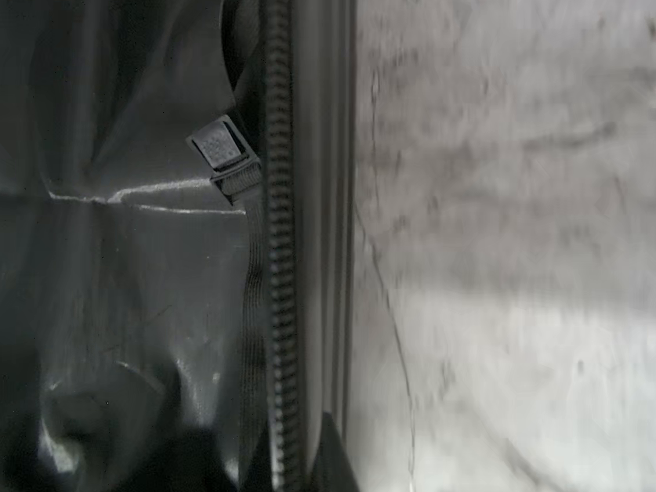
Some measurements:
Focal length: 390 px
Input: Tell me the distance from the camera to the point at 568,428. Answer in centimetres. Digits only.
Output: 15.5
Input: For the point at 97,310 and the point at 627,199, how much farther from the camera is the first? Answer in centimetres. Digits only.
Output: 4.5
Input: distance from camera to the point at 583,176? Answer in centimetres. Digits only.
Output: 15.6
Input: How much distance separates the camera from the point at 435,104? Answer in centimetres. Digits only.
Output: 17.2
